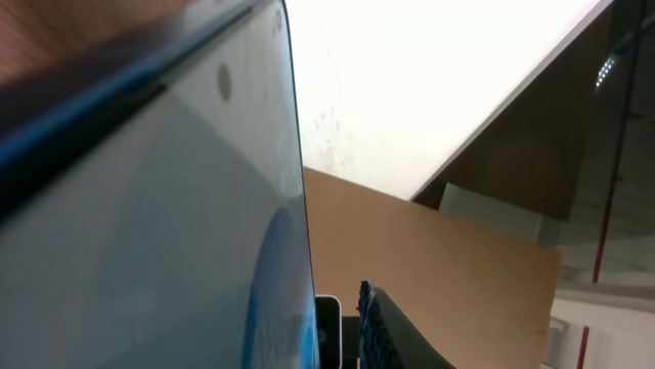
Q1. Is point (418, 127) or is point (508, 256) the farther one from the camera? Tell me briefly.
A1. Point (508, 256), it's more distant.

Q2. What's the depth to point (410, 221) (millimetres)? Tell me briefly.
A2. Roughly 885mm.

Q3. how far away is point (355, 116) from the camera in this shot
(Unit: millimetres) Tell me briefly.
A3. About 556mm.

